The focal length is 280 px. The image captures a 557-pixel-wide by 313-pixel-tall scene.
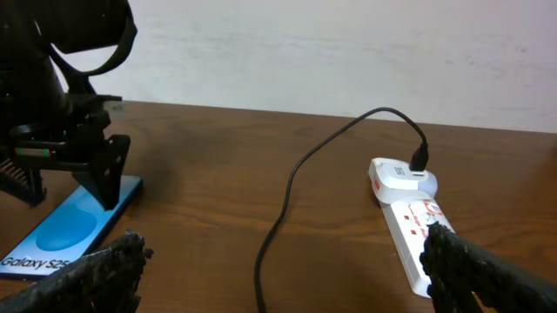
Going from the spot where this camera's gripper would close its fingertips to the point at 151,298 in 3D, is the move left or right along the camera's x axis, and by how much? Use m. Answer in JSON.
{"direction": "left", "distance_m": 0.109}

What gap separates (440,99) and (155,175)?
554 millimetres

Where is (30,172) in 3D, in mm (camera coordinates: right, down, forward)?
(-258, 18, 294)

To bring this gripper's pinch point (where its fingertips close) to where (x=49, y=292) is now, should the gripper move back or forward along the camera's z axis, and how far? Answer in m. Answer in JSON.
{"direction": "back", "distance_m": 0.032}

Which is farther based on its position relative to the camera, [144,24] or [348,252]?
[144,24]

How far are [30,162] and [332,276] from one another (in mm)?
285

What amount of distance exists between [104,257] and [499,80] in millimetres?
693

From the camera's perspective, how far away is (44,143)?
229 mm

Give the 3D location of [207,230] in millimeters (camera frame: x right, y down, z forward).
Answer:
(-77, 85, 319)

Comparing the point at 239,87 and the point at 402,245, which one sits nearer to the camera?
the point at 402,245

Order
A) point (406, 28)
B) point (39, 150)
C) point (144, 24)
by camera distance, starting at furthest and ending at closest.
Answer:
point (144, 24) > point (406, 28) > point (39, 150)

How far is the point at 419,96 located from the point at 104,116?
554 mm

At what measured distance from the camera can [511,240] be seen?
324 millimetres

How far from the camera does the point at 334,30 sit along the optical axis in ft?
1.71

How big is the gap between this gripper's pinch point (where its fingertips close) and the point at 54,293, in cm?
5.9

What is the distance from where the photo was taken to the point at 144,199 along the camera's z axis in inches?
14.12

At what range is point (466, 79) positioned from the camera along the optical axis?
54.8 cm

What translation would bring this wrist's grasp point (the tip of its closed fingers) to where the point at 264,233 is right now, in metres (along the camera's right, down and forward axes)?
(-0.013, 0.053, 0.223)

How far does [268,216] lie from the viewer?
34.3 centimetres

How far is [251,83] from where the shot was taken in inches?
23.10

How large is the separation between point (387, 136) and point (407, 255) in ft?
1.01

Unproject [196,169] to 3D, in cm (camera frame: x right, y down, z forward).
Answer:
(-11.8, 2.0, 42.0)

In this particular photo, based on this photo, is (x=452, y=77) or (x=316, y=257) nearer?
(x=316, y=257)

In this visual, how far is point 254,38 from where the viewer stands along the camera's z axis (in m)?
0.54

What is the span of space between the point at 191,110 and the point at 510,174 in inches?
23.26

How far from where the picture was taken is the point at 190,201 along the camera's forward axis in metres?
0.36

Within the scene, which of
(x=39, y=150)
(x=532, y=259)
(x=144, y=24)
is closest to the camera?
(x=39, y=150)
